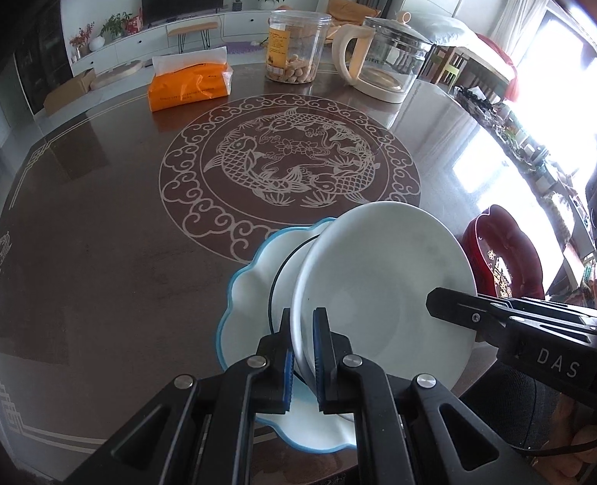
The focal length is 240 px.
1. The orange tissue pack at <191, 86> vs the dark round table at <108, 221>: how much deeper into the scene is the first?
Estimated 9 cm.
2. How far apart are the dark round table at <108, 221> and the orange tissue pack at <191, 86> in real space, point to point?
It's about 26 cm.
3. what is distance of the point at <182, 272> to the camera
20 cm or so.
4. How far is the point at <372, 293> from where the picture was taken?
Somewhere near 14 cm.
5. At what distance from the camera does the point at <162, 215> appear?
Depth: 23 cm.
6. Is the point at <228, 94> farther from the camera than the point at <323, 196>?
Yes.
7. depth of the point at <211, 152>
Looks like 28 cm.
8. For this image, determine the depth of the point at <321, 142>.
The camera is 31 cm from the point at <321, 142>.
